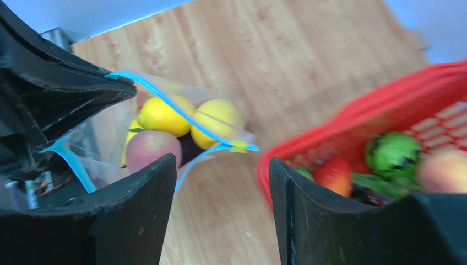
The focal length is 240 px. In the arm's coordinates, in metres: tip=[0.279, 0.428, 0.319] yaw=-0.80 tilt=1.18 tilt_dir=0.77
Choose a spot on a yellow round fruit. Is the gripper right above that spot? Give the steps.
Yellow round fruit: at (158, 117)
Spot straight below the gripper: (230, 190)
Error right in the image ≈ -0.095 m
Error up in the image ≈ 0.088 m
Image right, in the arm's axes = (cos(yaw), sin(yaw)) = (cos(-0.80), sin(-0.80)) = (0.697, -0.717)
Image up, in the arm's axes = (-sin(yaw), cos(yaw)) = (0.717, 0.697)
Move = error right × image right + error up × image up = -0.095 × (0.697, -0.717) + 0.088 × (0.717, 0.697) = (-0.003, 0.129) m
Target = tip + move = (0.279, 0.428) + (-0.003, 0.129) = (0.276, 0.557) m
Distance to move = √((-0.003)² + 0.129²) = 0.129 m
Lined up (within 0.02 m)? 0.129 ≥ 0.02, so no
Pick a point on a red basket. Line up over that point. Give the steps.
Red basket: at (414, 96)
Spot straight below the gripper: (230, 190)
Error right in the image ≈ 0.186 m
Error up in the image ≈ 0.073 m
Image right, in the arm's axes = (cos(yaw), sin(yaw)) = (cos(-0.80), sin(-0.80)) = (0.697, -0.717)
Image up, in the arm's axes = (-sin(yaw), cos(yaw)) = (0.717, 0.697)
Move = error right × image right + error up × image up = 0.186 × (0.697, -0.717) + 0.073 × (0.717, 0.697) = (0.182, -0.082) m
Target = tip + move = (0.279, 0.428) + (0.182, -0.082) = (0.461, 0.346) m
Distance to move = √(0.182² + (-0.082)²) = 0.200 m
Lined up to begin with (within 0.02 m)? 0.200 ≥ 0.02, so no
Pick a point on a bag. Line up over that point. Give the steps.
Bag: at (94, 152)
Spot straight below the gripper: (230, 190)
Error right in the image ≈ -0.267 m
Error up in the image ≈ 0.074 m
Image right, in the arm's axes = (cos(yaw), sin(yaw)) = (cos(-0.80), sin(-0.80)) = (0.697, -0.717)
Image up, in the arm's axes = (-sin(yaw), cos(yaw)) = (0.717, 0.697)
Move = error right × image right + error up × image up = -0.267 × (0.697, -0.717) + 0.074 × (0.717, 0.697) = (-0.133, 0.243) m
Target = tip + move = (0.279, 0.428) + (-0.133, 0.243) = (0.146, 0.671) m
Distance to move = √((-0.133)² + 0.243²) = 0.277 m
Lined up to begin with (within 0.02 m)? 0.277 ≥ 0.02, so no
